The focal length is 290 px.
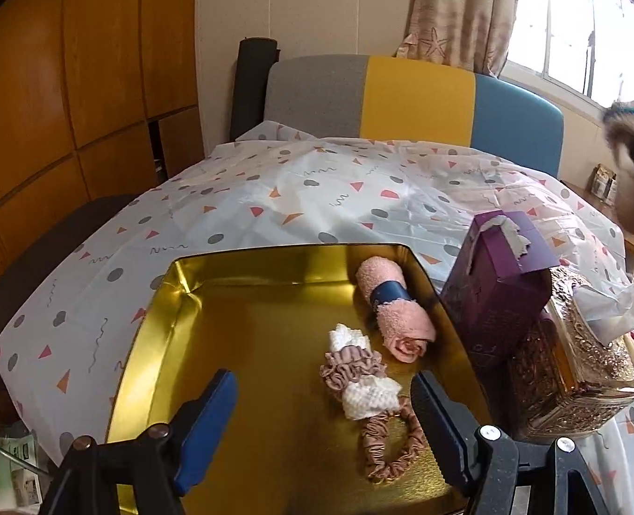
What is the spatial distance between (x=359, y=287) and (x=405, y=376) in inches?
5.03

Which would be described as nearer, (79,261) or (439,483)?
(439,483)

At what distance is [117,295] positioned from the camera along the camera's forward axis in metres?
0.335

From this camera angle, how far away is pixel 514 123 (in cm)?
74.4

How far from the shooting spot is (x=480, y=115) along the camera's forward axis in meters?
0.777

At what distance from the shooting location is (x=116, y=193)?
90.7 cm

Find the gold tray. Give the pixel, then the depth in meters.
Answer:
(241,286), 0.341 meters

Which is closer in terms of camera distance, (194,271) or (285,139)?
(194,271)

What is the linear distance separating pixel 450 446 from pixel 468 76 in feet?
3.595

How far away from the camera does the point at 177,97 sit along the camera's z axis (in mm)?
1119

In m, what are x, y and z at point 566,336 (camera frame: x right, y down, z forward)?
(0.198, 0.054, 0.157)

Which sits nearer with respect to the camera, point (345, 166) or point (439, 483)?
point (439, 483)

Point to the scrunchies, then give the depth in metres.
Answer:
(362,389), 0.185 metres

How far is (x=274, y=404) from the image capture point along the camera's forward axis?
0.217m

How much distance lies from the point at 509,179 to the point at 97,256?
96.8cm

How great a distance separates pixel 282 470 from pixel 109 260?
44.3cm

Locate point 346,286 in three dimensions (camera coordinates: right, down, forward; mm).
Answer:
(35, 35, 340)

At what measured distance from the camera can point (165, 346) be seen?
0.856ft

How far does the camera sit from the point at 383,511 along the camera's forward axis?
13.9cm
